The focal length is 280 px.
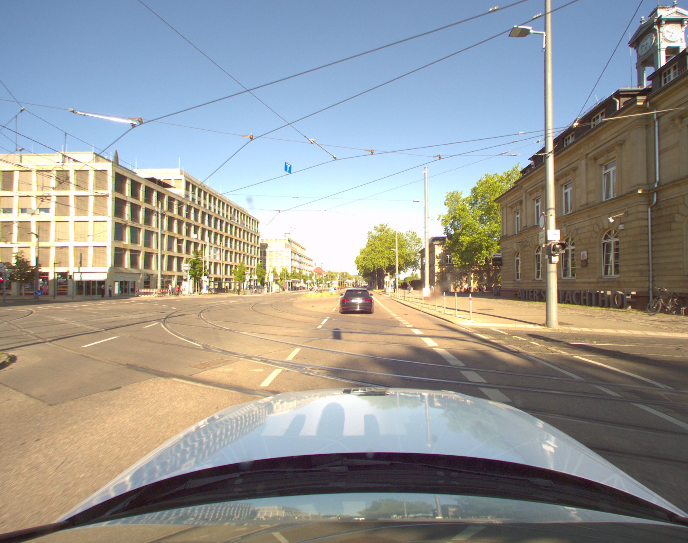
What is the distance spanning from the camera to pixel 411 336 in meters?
8.07

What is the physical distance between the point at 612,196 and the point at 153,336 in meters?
22.6

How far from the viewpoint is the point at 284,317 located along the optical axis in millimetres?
13824

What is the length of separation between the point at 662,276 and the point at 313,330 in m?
16.6

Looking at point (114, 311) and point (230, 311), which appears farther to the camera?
point (114, 311)

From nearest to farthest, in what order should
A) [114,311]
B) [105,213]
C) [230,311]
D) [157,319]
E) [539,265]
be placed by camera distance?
[157,319] → [230,311] → [114,311] → [539,265] → [105,213]

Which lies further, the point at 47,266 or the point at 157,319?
the point at 47,266

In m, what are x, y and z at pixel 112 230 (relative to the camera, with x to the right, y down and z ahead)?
(-33.84, -5.88, 44.52)

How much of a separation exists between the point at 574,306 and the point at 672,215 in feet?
19.5

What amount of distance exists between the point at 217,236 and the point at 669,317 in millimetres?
78264

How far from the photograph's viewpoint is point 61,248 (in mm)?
44806

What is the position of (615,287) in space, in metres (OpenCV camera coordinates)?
(14.88, 0.87, 14.54)

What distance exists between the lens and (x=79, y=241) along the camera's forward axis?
44.5 meters

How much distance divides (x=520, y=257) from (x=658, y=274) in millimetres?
13021

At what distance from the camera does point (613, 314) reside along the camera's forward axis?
38.1ft

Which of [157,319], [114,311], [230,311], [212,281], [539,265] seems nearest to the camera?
[157,319]

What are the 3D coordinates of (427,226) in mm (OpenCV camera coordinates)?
(8671, -4576, 28698)

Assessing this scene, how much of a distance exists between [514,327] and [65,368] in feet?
38.4

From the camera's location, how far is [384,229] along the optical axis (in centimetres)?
7760

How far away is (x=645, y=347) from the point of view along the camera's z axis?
6.02 meters

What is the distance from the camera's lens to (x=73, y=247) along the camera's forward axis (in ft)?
146

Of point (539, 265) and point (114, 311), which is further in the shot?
point (539, 265)

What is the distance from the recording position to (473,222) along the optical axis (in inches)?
1756
